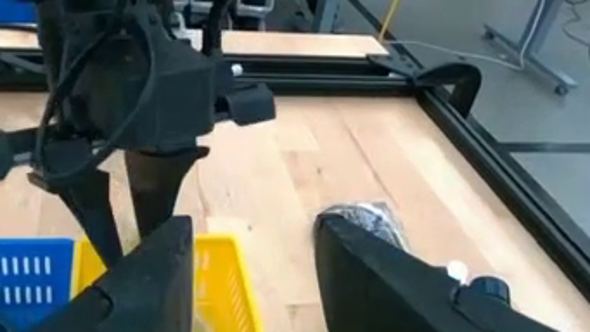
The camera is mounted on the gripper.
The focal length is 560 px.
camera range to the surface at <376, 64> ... 29.9 inches
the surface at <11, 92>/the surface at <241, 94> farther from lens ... The surface at <11, 92>
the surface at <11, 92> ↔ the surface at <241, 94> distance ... 15.6 inches
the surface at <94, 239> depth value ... 10.9 inches
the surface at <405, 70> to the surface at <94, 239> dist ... 22.1 inches
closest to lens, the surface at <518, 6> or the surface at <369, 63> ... The surface at <369, 63>
